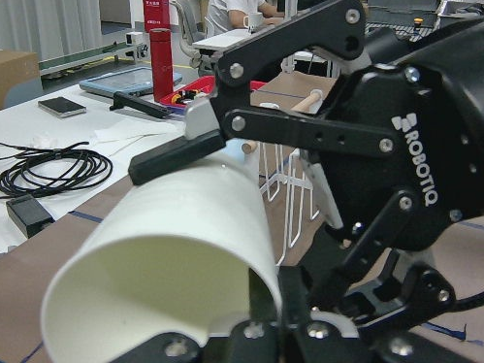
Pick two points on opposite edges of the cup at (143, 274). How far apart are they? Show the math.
Real span ≈ 7.9 cm
Endpoints: (41, 314), (268, 226)
Apparent span = √((268 − 41)² + (314 − 226)²) = 243 px
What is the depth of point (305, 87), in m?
1.320
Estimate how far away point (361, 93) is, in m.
0.174
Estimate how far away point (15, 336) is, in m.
0.474
